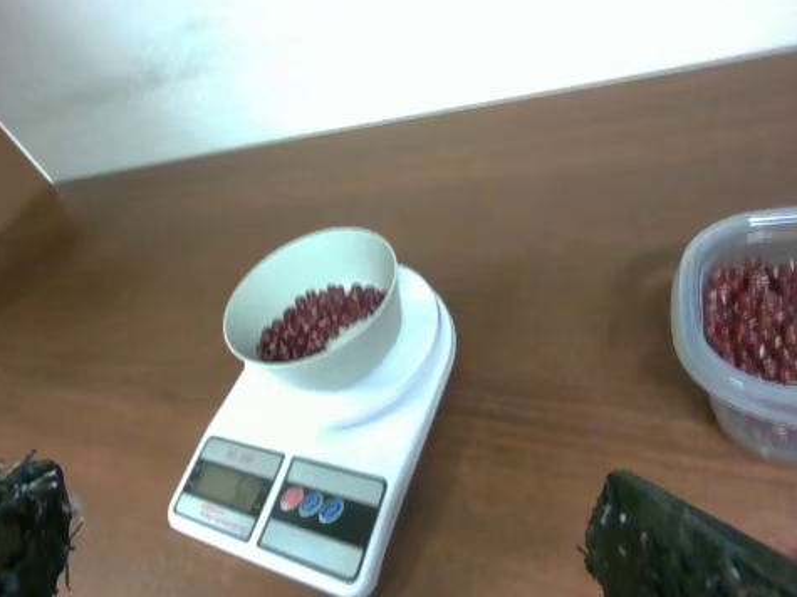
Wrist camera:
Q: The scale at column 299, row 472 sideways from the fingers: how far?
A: Probably 1.0in left.
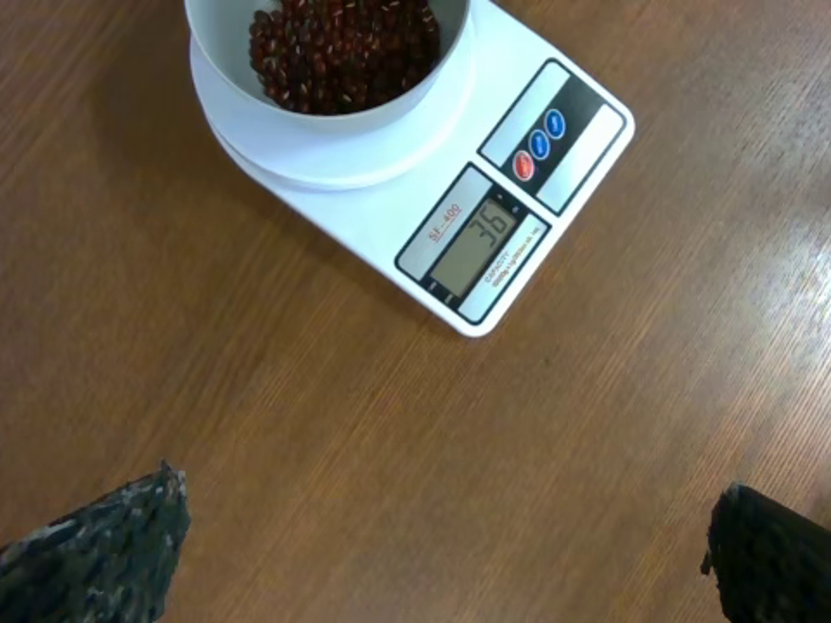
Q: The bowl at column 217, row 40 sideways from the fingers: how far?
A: Probably 4.2in left.
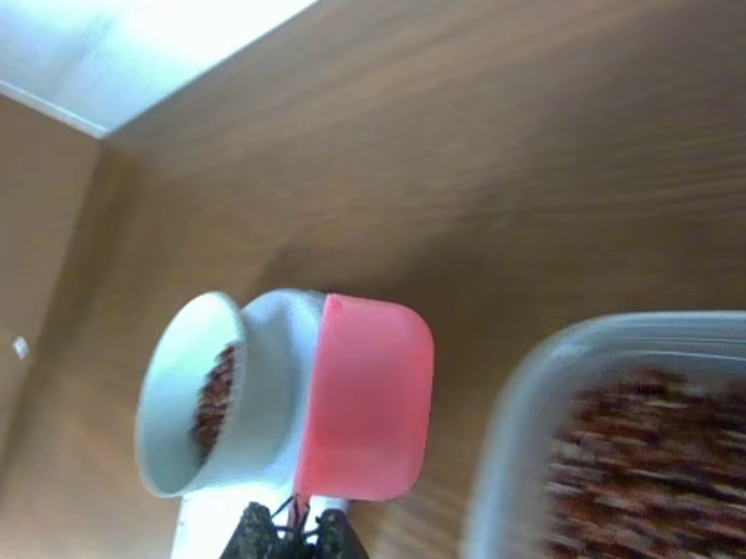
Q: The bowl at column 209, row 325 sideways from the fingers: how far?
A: Probably 2.5in left.
